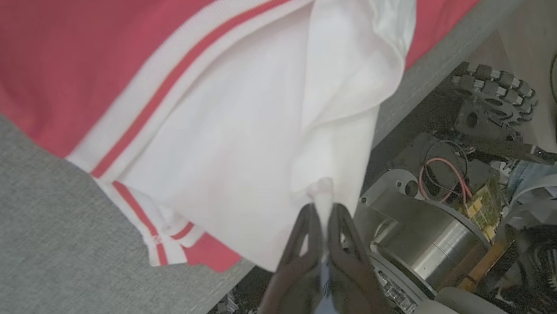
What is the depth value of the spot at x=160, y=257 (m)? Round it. 0.16 meters
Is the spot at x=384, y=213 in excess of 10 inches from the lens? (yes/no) yes
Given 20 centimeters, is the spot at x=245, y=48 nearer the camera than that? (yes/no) yes
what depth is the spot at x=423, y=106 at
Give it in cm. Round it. 48 centimeters
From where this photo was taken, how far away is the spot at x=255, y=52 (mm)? 136 millimeters
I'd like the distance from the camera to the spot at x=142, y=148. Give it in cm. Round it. 14 centimeters
